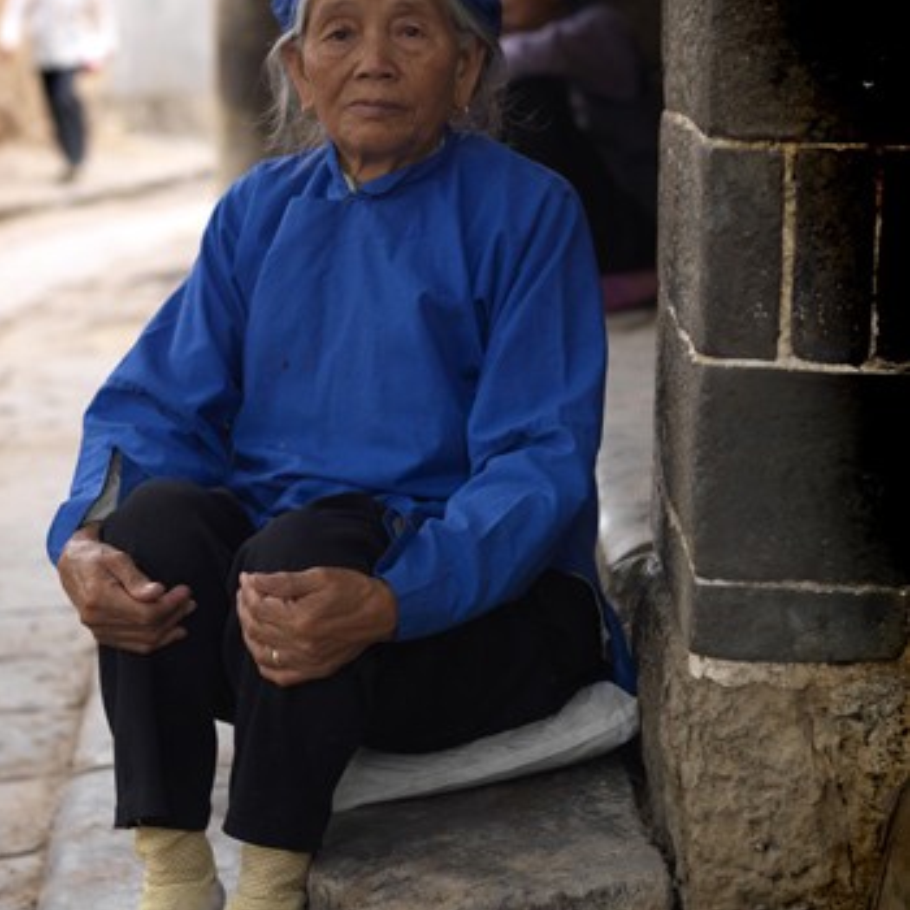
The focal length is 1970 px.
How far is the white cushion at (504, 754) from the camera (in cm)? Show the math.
Opposite edges: (332, 802), (638, 708)
Actual size ≈ 39.0 cm
Size in pixels = sqrt((638 - 332)^2 + (802 - 708)^2) = 320 px
Depth = focal length * actual size / size in pixels = 1970 * 39.0 / 320 = 240.1 cm
